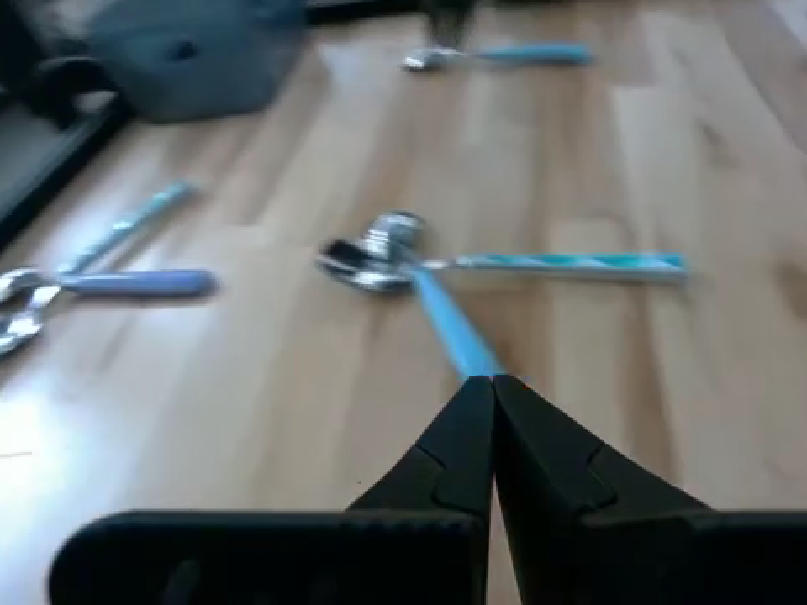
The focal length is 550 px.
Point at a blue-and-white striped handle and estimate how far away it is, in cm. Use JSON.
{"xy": [649, 266], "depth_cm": 25.1}
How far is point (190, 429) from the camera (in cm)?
24.1
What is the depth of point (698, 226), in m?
0.27
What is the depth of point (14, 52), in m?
2.86
